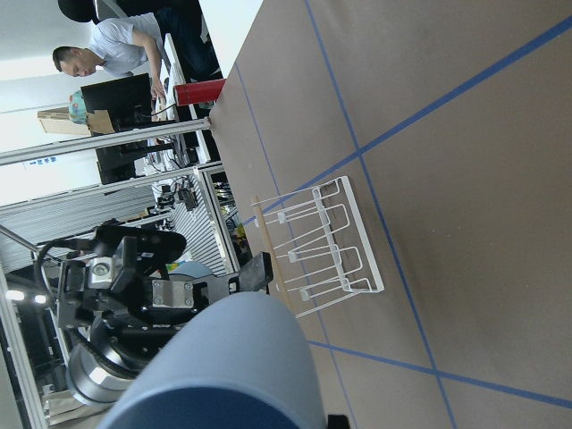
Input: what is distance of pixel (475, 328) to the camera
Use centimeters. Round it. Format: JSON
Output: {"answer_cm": 59}
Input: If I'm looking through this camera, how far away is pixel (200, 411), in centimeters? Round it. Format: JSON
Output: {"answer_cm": 15}
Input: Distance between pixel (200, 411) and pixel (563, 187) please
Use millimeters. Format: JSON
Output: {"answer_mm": 432}
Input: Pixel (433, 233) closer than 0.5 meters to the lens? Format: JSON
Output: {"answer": false}
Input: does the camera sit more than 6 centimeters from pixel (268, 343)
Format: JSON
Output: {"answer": true}
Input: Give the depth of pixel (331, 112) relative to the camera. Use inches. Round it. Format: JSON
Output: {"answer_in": 30}
